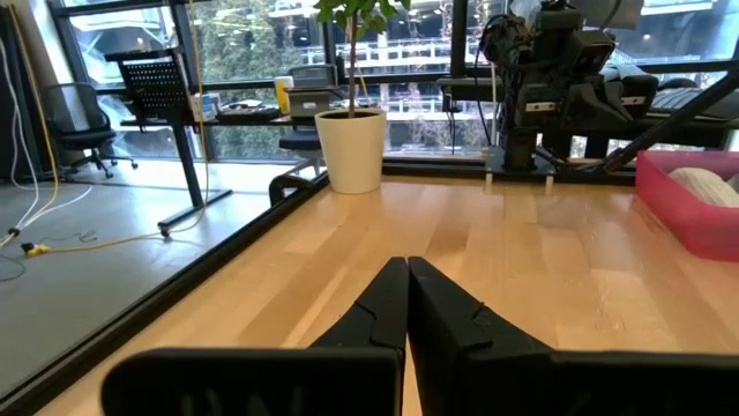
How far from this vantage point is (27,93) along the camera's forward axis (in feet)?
12.410

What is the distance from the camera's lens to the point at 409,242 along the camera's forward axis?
1.663ft

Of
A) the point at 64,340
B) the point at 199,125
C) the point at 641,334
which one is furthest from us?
the point at 199,125

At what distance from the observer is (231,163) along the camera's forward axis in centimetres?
410.9

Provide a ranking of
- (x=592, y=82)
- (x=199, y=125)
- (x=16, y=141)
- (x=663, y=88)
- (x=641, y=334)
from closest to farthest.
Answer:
(x=641, y=334) < (x=592, y=82) < (x=663, y=88) < (x=199, y=125) < (x=16, y=141)

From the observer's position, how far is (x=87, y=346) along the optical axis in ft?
1.082

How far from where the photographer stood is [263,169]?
3890mm

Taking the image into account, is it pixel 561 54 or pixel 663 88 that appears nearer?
pixel 561 54

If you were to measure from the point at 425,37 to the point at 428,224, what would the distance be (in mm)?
2820

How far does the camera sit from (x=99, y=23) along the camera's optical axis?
3.831 metres

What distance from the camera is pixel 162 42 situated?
148.03 inches

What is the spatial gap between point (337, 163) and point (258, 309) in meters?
0.349

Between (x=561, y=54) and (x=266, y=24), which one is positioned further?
(x=266, y=24)

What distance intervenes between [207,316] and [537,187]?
0.569 meters

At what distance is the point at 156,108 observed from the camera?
238.0 centimetres

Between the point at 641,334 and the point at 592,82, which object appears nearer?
the point at 641,334

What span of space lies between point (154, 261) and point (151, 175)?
219.4cm

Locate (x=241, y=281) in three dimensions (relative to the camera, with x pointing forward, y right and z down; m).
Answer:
(0.438, -0.153, 0.082)

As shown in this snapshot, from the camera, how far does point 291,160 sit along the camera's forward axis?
3.841m

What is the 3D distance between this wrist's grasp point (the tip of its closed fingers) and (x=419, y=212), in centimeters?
49.4

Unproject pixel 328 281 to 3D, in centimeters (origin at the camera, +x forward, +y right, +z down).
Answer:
(42.8, -5.0, 8.0)

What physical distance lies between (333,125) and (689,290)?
523 mm

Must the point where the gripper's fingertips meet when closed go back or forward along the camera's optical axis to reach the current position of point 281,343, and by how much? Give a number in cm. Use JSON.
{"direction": "forward", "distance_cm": 22.6}

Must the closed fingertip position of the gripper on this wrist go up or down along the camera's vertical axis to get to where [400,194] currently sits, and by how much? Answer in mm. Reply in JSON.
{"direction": "up", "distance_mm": 50}

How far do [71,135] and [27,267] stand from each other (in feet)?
7.764

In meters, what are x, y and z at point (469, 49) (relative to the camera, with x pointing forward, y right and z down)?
(1.197, 0.311, -0.523)

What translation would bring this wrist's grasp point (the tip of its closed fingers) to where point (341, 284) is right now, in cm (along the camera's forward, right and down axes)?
(31.0, -4.5, 6.3)
